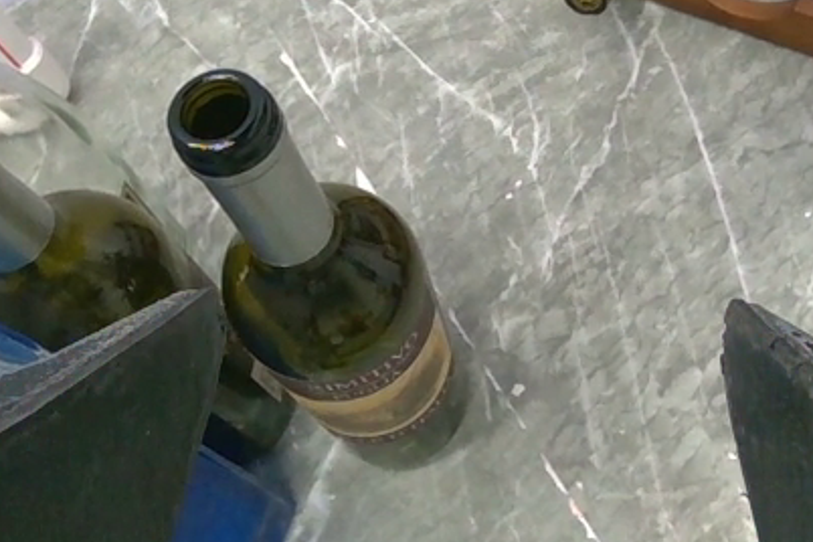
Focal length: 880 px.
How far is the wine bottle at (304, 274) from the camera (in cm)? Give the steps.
Physical size ~ 6.9 cm
Opposite edges: (241, 338), (378, 201)
Apparent size = sqrt((378 - 241)**2 + (338 - 201)**2) = 194 px
Distance = focal length * physical size / apparent size = 880 * 6.9 / 194 = 31.3 cm
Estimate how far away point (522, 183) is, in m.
0.544
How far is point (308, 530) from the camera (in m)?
0.457
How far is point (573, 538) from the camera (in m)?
0.448
